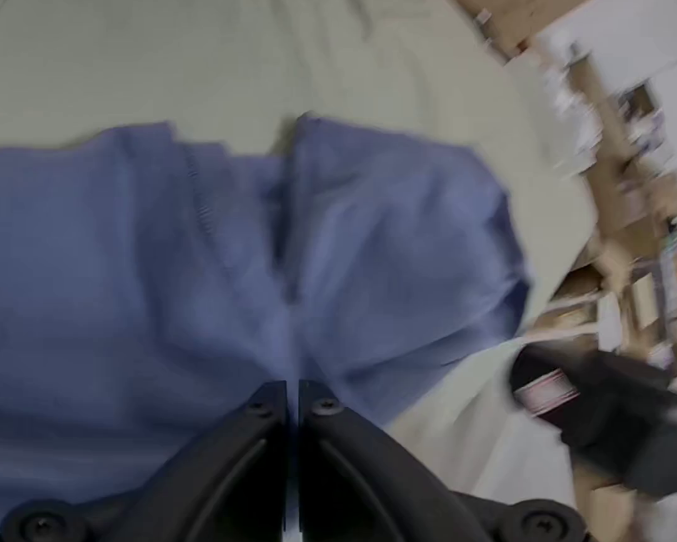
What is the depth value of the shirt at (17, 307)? approximately 0.091 meters
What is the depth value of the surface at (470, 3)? approximately 0.641 meters
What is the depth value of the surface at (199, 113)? approximately 0.156 meters
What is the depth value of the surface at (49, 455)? approximately 0.084 meters
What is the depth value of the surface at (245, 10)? approximately 0.191 meters
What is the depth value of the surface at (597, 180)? approximately 1.278 meters
